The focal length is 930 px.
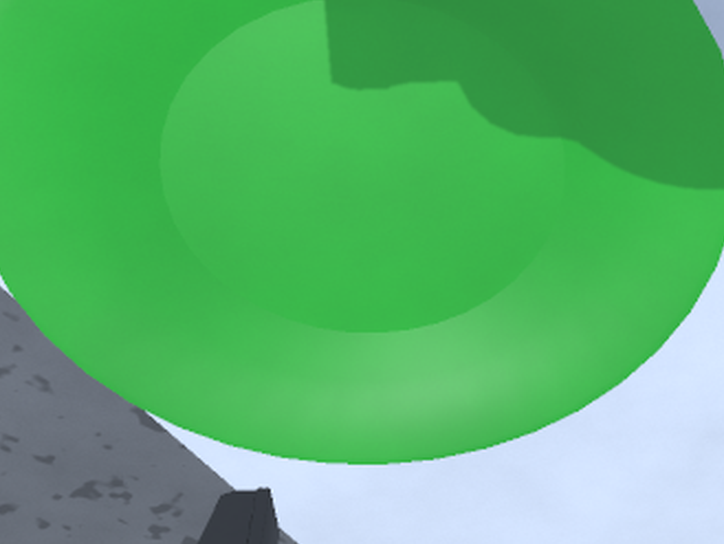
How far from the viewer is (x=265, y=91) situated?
0.203m

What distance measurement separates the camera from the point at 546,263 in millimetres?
229

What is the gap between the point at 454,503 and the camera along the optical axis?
0.994ft

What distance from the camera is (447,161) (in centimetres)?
21.3

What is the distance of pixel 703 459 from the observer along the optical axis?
0.287 m

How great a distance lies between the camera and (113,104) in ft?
0.657

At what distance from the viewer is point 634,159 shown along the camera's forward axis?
0.663ft

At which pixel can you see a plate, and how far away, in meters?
(350, 144), 0.210 meters
